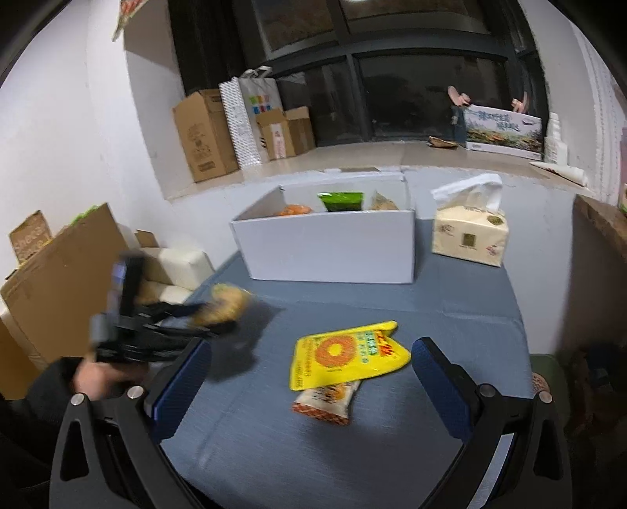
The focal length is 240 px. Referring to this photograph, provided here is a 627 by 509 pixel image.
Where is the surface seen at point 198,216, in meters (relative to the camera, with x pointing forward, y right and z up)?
(0.828, -0.419, 0.205)

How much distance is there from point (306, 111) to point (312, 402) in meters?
1.126

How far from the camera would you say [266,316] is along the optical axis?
0.357 meters

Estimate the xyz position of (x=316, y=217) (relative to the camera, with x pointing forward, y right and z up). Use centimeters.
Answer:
(32.9, 1.0, 7.3)

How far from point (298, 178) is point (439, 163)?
1.150ft

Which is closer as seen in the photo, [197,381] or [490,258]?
[197,381]

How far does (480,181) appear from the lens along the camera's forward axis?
0.956 feet

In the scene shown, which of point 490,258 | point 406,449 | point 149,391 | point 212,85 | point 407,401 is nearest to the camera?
point 149,391

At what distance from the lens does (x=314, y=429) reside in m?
0.203

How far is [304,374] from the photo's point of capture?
0.790 feet

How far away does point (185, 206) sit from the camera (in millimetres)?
826

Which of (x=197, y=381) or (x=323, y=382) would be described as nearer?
(x=197, y=381)

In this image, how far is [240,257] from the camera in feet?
1.749

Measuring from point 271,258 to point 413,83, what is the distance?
94.6 cm

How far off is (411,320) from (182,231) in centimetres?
96.8

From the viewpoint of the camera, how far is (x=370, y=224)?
1.017 feet

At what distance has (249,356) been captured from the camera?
0.299 m

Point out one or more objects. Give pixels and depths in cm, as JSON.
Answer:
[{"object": "tissue pack", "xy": [468, 238], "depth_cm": 33.0}, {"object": "yellow snack bag", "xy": [344, 354], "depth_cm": 24.8}, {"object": "white open-top box", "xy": [330, 250], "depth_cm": 35.5}, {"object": "small orange-and-white snack bar", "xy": [327, 399], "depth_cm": 21.0}]
